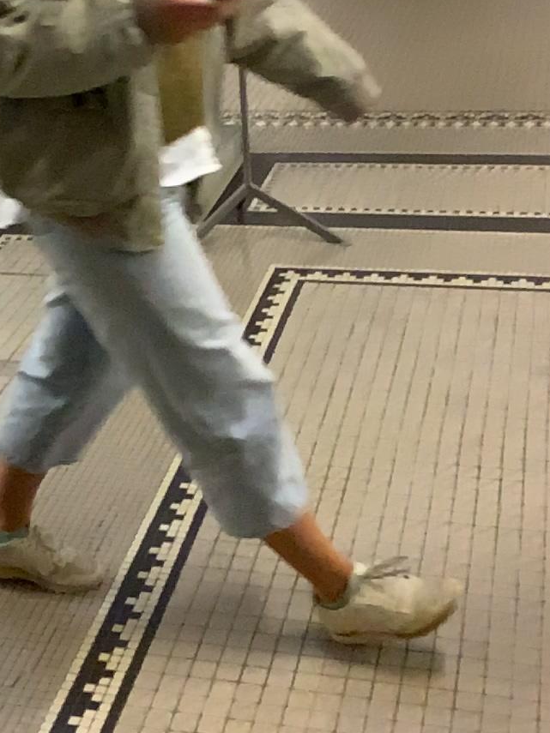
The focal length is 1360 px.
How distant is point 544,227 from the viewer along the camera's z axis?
4.05 meters

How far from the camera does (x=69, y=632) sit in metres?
2.49

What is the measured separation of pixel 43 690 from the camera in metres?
2.35

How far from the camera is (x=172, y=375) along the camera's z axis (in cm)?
218

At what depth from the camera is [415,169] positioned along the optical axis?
4.56 meters

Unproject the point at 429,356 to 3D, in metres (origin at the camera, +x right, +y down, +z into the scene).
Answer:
(0.37, -0.03, 3.38)

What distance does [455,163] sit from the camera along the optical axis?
4587 millimetres

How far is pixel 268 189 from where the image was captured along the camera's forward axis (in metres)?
4.47

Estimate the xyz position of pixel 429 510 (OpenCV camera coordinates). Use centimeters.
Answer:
(30, 28, 279)

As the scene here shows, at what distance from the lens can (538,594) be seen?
2.54 metres

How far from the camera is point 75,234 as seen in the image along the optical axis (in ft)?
6.61

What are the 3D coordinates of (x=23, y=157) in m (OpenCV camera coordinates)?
(-0.37, -0.31, 1.96)

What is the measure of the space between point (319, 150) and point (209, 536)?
2.32 metres
